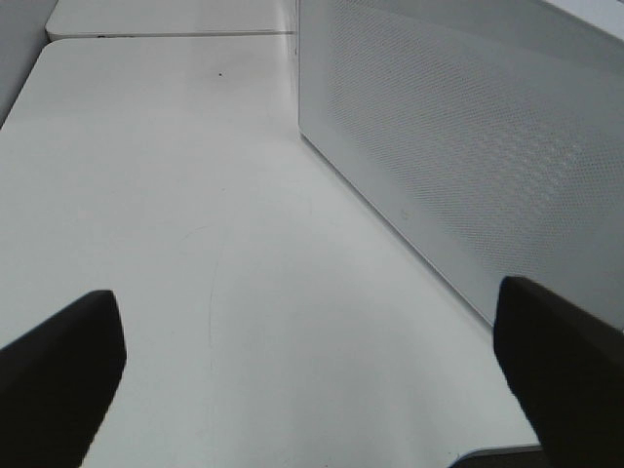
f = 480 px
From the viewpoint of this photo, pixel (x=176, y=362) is 381 mm away.
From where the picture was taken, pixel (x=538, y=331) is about 102 mm away.
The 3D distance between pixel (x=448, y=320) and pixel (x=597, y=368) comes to 337 mm.
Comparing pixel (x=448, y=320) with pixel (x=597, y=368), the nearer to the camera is pixel (x=597, y=368).
